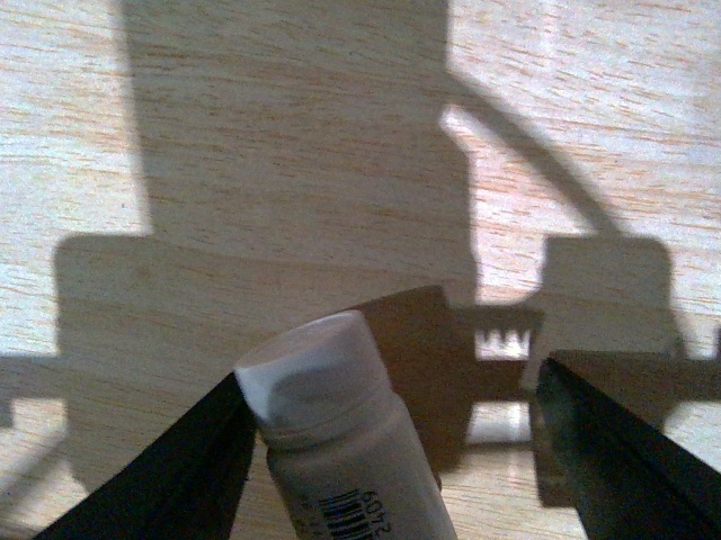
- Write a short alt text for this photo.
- A white capped bottle with dark printing sits between dark gripper fingers over a light wooden surface crossed by shadows.
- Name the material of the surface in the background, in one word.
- Wood
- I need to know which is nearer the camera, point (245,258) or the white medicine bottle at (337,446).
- In this photo, of point (245,258) and the white medicine bottle at (337,446), the one closer to the camera is the white medicine bottle at (337,446).
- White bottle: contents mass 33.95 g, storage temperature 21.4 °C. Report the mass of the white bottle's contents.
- The contents of the white bottle have a mass of 33.95 g.
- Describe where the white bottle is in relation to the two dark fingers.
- Between the two dark fingers
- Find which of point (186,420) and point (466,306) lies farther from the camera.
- Of point (186,420) and point (466,306), the one with the larger depth is point (466,306).
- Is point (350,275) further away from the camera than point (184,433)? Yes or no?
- Yes
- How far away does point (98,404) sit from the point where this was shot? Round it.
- Point (98,404) appears at a camera distance of 11 cm.
